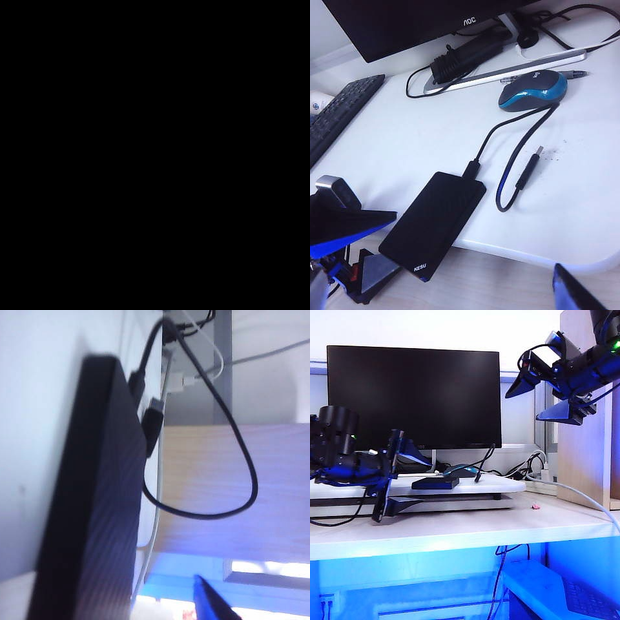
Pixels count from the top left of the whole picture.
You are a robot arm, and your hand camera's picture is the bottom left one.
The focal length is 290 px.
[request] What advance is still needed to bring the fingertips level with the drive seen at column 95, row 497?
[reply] 1.6 centimeters
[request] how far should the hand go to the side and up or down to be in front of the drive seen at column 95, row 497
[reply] Right: 0.1 centimeters, up: 2.3 centimeters
